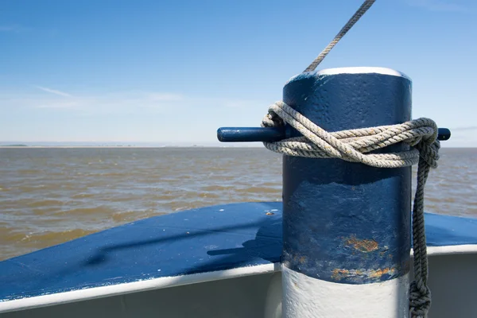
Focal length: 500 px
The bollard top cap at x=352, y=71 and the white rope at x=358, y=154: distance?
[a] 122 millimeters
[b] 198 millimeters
[a]
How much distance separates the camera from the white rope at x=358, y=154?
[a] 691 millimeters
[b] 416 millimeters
[a]
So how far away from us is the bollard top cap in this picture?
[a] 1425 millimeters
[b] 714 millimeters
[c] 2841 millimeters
[b]
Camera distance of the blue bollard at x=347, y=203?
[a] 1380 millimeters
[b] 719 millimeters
[b]
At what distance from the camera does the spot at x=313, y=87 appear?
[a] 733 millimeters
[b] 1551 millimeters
[a]
